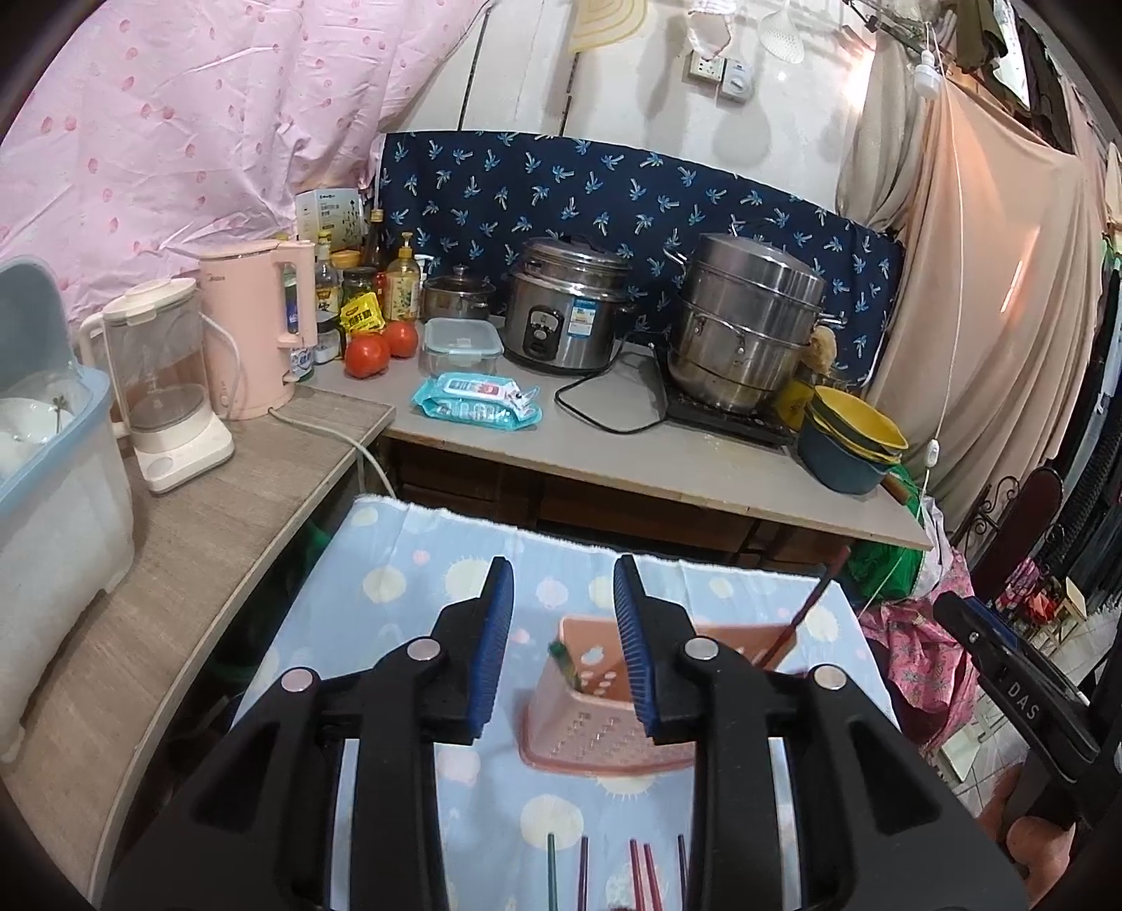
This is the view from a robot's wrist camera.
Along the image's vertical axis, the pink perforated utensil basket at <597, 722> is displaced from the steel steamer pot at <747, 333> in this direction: down.
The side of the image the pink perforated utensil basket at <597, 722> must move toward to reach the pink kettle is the left.
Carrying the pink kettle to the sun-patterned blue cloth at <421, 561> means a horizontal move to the right in the frame.
